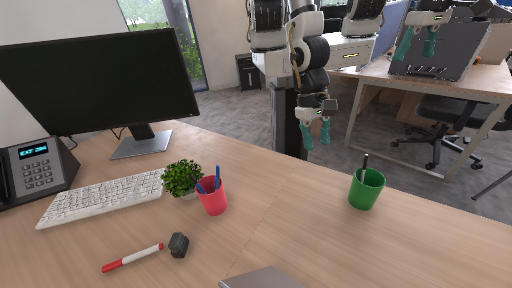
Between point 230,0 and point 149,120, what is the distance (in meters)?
3.072

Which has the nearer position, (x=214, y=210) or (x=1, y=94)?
(x=214, y=210)

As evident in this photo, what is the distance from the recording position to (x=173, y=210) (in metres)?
0.570

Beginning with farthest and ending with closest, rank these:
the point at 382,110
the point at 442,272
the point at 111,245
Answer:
the point at 382,110, the point at 111,245, the point at 442,272

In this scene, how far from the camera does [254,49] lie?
25.74 inches

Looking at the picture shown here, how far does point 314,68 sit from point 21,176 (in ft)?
3.356

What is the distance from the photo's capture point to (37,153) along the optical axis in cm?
67.7

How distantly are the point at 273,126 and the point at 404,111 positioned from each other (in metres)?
1.926

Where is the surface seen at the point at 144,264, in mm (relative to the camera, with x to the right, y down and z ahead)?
(-274, 296, 451)

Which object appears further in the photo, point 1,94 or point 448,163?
point 448,163

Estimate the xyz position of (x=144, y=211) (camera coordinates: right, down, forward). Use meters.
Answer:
(-0.350, 0.212, 0.576)

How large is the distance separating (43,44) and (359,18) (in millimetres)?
1043

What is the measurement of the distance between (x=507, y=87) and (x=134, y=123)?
204.8 centimetres

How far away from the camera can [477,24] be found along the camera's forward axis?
3.420 feet

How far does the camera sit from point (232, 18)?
307.1 centimetres

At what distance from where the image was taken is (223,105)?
3010 millimetres

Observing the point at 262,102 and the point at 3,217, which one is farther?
the point at 262,102

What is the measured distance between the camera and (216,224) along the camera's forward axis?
0.521 m

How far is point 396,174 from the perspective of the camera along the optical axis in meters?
1.563

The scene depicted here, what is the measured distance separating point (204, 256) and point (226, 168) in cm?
31.0

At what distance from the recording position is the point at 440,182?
4.793ft

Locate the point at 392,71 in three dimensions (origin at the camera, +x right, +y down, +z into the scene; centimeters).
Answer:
(104.3, -55.4, 140.4)

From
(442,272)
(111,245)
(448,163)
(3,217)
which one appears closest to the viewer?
(442,272)
